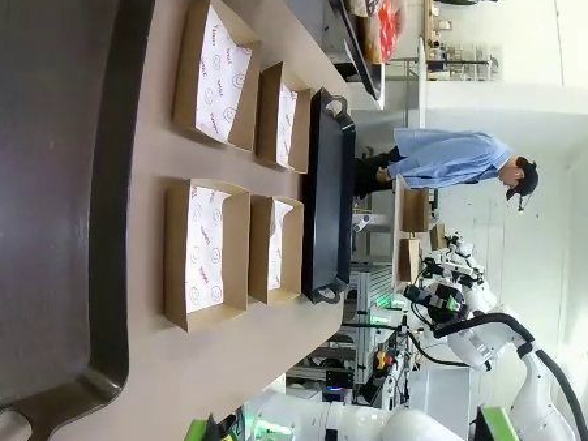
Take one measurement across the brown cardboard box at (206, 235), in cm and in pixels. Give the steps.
True span ≈ 15.6 cm
Edge pixels: (205, 327), (208, 181)
Span in pixels = √((208 − 205)² + (327 − 181)²) = 146 px
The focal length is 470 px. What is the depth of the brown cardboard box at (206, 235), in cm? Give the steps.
Distance = focal length × true span ÷ span in pixels = 470 × 15.6 ÷ 146 = 50.2 cm
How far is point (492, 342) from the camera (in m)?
0.991
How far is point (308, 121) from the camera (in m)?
0.739
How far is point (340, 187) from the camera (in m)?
0.996
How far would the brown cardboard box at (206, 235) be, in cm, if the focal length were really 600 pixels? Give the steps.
Distance = focal length × true span ÷ span in pixels = 600 × 15.6 ÷ 146 = 64.1 cm
